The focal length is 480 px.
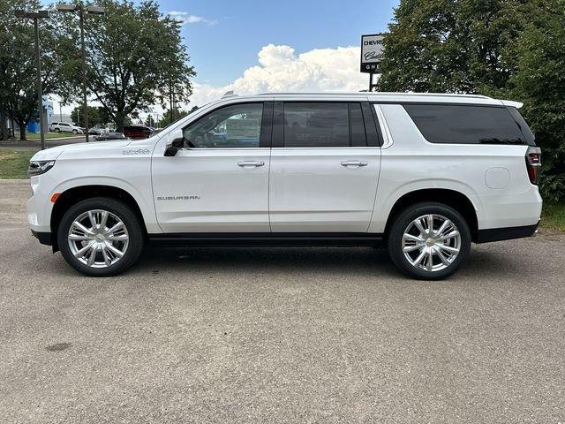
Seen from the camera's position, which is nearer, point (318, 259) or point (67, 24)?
point (318, 259)

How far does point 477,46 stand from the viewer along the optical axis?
49.6 feet

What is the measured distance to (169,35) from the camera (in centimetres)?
3647

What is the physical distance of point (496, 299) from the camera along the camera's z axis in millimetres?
4699

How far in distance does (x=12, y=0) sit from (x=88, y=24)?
618 centimetres

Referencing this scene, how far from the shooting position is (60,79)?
3775 centimetres

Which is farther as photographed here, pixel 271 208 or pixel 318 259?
pixel 318 259

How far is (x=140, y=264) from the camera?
573cm

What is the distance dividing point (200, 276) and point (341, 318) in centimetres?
182

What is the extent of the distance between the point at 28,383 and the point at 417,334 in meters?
2.80

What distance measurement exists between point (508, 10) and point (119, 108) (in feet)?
101

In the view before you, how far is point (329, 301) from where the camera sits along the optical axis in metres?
4.55

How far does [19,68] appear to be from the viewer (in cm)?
3638

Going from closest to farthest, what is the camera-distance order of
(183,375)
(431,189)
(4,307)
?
(183,375), (4,307), (431,189)

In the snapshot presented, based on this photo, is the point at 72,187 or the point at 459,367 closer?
the point at 459,367

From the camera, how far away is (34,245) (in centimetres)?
661

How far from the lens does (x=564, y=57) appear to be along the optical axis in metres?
8.22

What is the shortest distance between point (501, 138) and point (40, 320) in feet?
15.8

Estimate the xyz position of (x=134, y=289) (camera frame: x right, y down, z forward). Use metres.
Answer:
(-1.48, 0.77, 4.85)

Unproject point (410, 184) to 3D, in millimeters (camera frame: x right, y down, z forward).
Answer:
(1333, -291, 5066)

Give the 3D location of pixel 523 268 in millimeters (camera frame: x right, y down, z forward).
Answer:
(2868, 668, 5781)

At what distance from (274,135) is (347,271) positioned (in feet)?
5.76

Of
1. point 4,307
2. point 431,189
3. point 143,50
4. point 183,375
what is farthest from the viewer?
point 143,50
